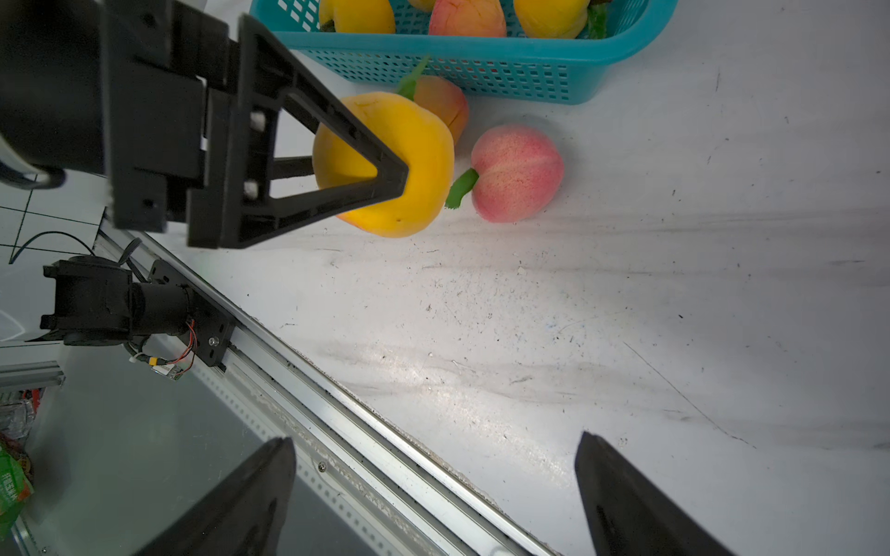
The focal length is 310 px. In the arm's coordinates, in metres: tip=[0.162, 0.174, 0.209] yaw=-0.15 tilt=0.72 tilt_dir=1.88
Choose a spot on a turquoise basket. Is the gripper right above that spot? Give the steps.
Turquoise basket: at (474, 56)
Where the gripper would land: (514, 377)
Error right in the picture ≈ -0.006 m
Error up in the picture ≈ 0.204 m
Picture right, in the arm's axes = (cos(yaw), sin(yaw)) = (cos(-0.15), sin(-0.15)) = (0.989, -0.149)
Picture up, in the arm's axes = (-sin(yaw), cos(yaw)) = (0.149, 0.989)
Move = error right * picture right + error up * picture up = -0.006 * (0.989, -0.149) + 0.204 * (0.149, 0.989) = (0.024, 0.203) m
Goal = tip + move = (0.162, 0.174) + (0.024, 0.203) = (0.186, 0.377) m
Distance to move = sqrt(0.024^2 + 0.203^2) = 0.204 m
Lined up (within 0.02 m)? 0.204 >= 0.02, so no
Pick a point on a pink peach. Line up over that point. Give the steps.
Pink peach: at (514, 159)
Where the gripper would land: (514, 377)
Error right in the picture ≈ 0.013 m
Error up in the picture ≈ 0.154 m
Picture right, in the arm's axes = (cos(yaw), sin(yaw)) = (cos(-0.15), sin(-0.15)) = (0.989, -0.149)
Picture up, in the arm's axes = (-sin(yaw), cos(yaw)) = (0.149, 0.989)
Move = error right * picture right + error up * picture up = 0.013 * (0.989, -0.149) + 0.154 * (0.149, 0.989) = (0.036, 0.150) m
Goal = tip + move = (0.162, 0.174) + (0.036, 0.150) = (0.198, 0.324) m
Distance to move = sqrt(0.036^2 + 0.150^2) = 0.154 m
Lined up before moving (within 0.02 m)? 0.154 >= 0.02, so no
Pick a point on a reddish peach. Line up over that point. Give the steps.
Reddish peach: at (461, 18)
Where the gripper would land: (514, 377)
Error right in the picture ≈ -0.024 m
Error up in the picture ≈ 0.272 m
Picture right, in the arm's axes = (cos(yaw), sin(yaw)) = (cos(-0.15), sin(-0.15)) = (0.989, -0.149)
Picture up, in the arm's axes = (-sin(yaw), cos(yaw)) = (0.149, 0.989)
Move = error right * picture right + error up * picture up = -0.024 * (0.989, -0.149) + 0.272 * (0.149, 0.989) = (0.017, 0.273) m
Goal = tip + move = (0.162, 0.174) + (0.017, 0.273) = (0.179, 0.447) m
Distance to move = sqrt(0.017^2 + 0.273^2) = 0.274 m
Lined up before moving (within 0.02 m)? 0.274 >= 0.02, so no
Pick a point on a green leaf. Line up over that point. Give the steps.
Green leaf: at (465, 182)
Where the gripper would land: (514, 377)
Error right in the picture ≈ -0.025 m
Error up in the picture ≈ 0.144 m
Picture right, in the arm's axes = (cos(yaw), sin(yaw)) = (cos(-0.15), sin(-0.15)) = (0.989, -0.149)
Picture up, in the arm's axes = (-sin(yaw), cos(yaw)) = (0.149, 0.989)
Move = error right * picture right + error up * picture up = -0.025 * (0.989, -0.149) + 0.144 * (0.149, 0.989) = (-0.003, 0.146) m
Goal = tip + move = (0.162, 0.174) + (-0.003, 0.146) = (0.159, 0.320) m
Distance to move = sqrt((-0.003)^2 + 0.146^2) = 0.146 m
Lined up before moving (within 0.02 m)? 0.146 >= 0.02, so no
